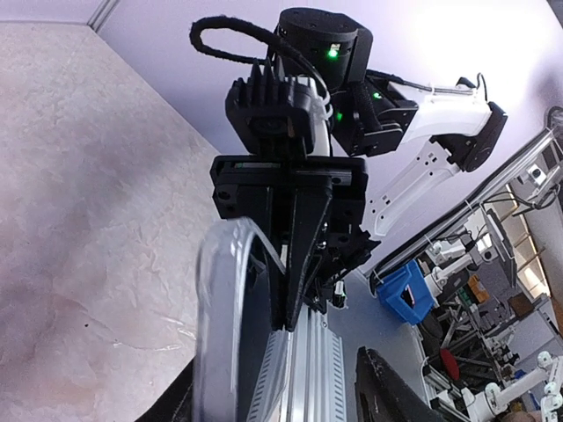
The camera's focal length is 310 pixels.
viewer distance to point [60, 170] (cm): 28.8
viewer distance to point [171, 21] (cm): 60.0
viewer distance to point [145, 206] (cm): 37.4
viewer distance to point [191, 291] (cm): 34.3
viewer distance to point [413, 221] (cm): 77.9
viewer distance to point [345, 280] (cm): 71.3
